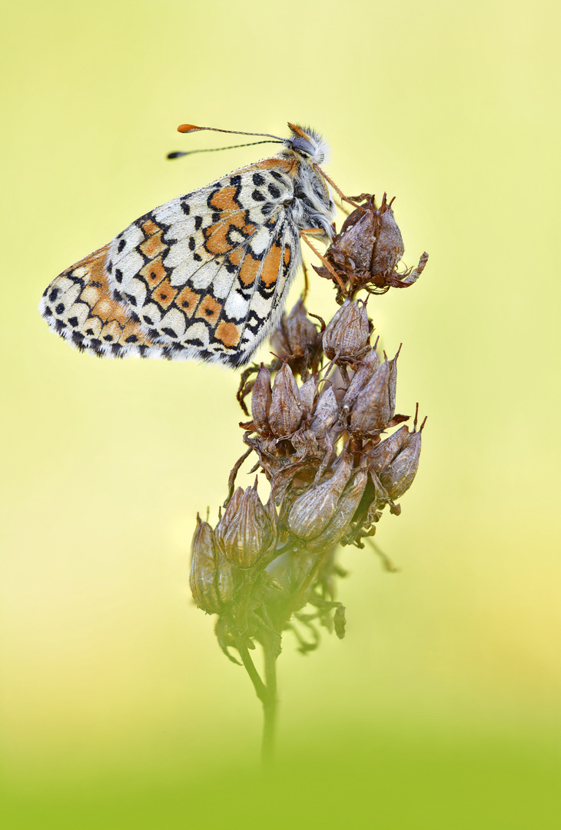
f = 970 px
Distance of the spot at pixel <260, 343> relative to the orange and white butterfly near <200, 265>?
0.8 cm
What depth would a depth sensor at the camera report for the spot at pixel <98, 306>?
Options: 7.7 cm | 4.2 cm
7.7 cm
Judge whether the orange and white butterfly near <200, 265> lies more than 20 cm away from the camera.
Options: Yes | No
No
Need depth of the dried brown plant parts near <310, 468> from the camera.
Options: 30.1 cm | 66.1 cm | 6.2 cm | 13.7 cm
6.2 cm
